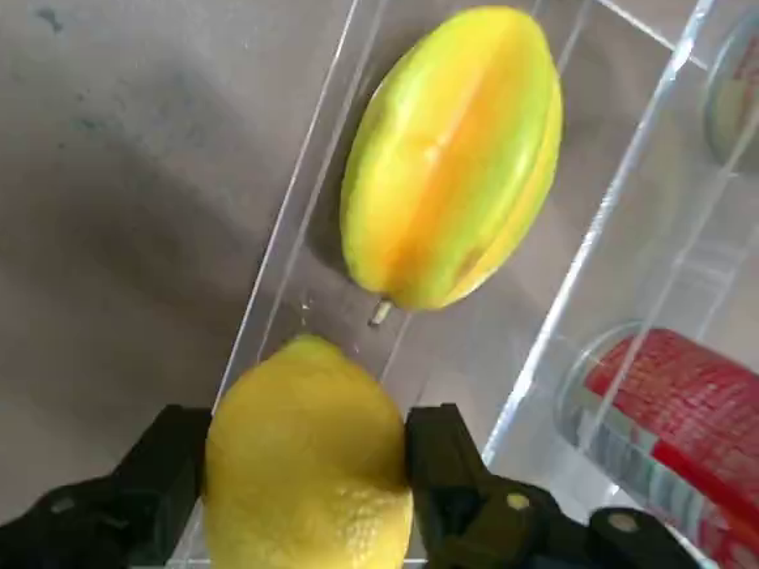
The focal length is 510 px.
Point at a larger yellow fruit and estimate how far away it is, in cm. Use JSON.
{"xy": [452, 159], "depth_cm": 15.2}
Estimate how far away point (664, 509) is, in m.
0.137
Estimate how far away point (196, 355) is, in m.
0.205
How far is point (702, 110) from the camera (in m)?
0.151
